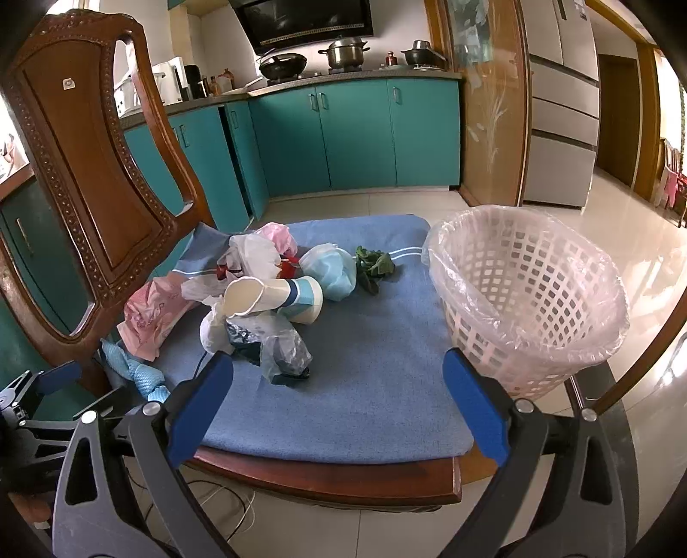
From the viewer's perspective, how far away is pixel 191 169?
1.373 ft

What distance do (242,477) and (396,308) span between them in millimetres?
231

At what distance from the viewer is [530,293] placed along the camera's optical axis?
369 mm

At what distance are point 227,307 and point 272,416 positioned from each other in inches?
4.36

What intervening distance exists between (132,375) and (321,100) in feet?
5.075

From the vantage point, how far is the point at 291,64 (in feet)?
4.070

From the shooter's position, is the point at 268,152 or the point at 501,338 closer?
the point at 501,338

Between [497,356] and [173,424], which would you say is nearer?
[173,424]

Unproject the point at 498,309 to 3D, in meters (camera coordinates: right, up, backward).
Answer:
(0.291, -0.057, -0.423)

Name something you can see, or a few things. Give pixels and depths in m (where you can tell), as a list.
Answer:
- fridge (563, 107)
- cup (275, 301): 0.221 m
- white mesh bin (528, 296)

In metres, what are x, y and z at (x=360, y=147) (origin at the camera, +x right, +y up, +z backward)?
(0.116, 0.783, -1.440)

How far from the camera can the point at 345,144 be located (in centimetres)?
143.4

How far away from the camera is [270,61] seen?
3.892 ft

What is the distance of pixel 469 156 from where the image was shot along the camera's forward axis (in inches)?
51.14

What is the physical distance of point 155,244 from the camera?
1.104 feet

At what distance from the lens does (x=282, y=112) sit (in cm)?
131.4

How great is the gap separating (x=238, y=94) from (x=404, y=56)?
3.885ft

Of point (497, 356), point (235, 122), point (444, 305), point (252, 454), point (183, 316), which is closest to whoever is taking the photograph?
point (252, 454)
